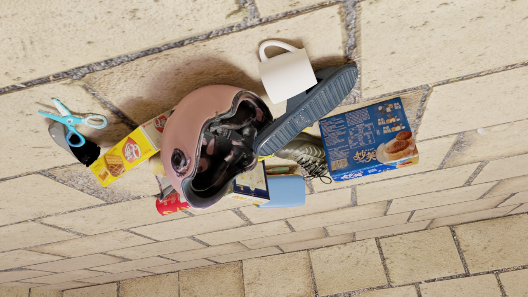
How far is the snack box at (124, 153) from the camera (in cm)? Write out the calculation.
Opposite edges: (92, 171), (170, 110)
Physical size across the line of sight ≈ 22.2 cm
Size in the image = √((170 − 92)² + (171 − 110)²) = 99 px
Focal length ≈ 380 px
Distance = focal length × physical size ÷ size in the image = 380 × 22.2 ÷ 99 = 85.2 cm
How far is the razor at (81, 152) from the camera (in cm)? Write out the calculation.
Opposite edges: (48, 127), (97, 158)
Physical size across the line of sight ≈ 13.0 cm
Size in the image = √((97 − 48)² + (158 − 127)²) = 58 px
Distance = focal length × physical size ÷ size in the image = 380 × 13.0 ÷ 58 = 85.2 cm
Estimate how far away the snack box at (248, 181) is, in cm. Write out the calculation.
Opposite edges: (225, 194), (269, 194)
Physical size across the line of sight ≈ 11.8 cm
Size in the image = 269 − 225 = 44 px
Distance = focal length × physical size ÷ size in the image = 380 × 11.8 ÷ 44 = 101.9 cm
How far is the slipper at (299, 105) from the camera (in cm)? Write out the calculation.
Opposite edges: (351, 64), (259, 155)
Physical size across the line of sight ≈ 26.0 cm
Size in the image = √((351 − 259)² + (155 − 64)²) = 129 px
Distance = focal length × physical size ÷ size in the image = 380 × 26.0 ÷ 129 = 76.6 cm
